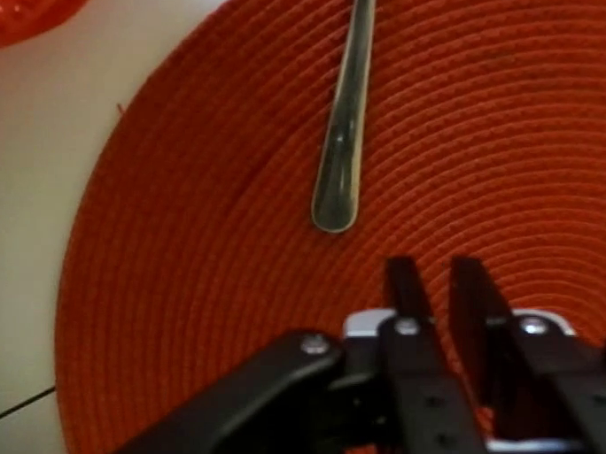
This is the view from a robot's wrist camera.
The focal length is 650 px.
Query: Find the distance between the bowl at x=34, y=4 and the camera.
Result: about 0.164 m
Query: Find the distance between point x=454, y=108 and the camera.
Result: about 0.223 m
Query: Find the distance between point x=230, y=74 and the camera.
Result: about 0.217 m
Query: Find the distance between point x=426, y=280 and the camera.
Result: about 0.240 m
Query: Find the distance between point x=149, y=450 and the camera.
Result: about 0.094 m
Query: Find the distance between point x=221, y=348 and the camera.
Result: about 0.248 m
